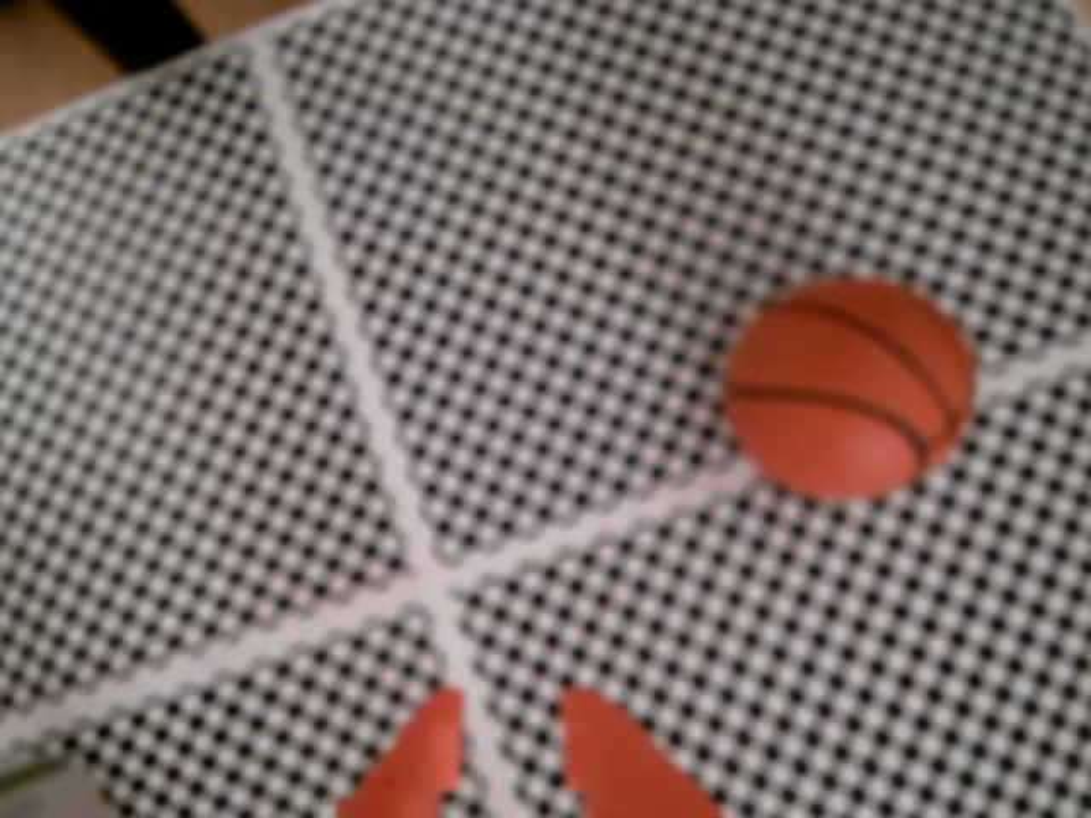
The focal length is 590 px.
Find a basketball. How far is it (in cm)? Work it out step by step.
Location: (848, 389)
Edge pixels: (850, 278), (850, 496)
Span in pixels = 496 - 278 = 218 px
Actual span ~ 5.6 cm
Distance from the camera = focal length * actual span / span in pixels = 590 * 5.6 / 218 = 15.2 cm
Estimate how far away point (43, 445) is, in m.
0.214
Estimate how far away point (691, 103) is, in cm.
20.4
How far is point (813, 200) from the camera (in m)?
0.201
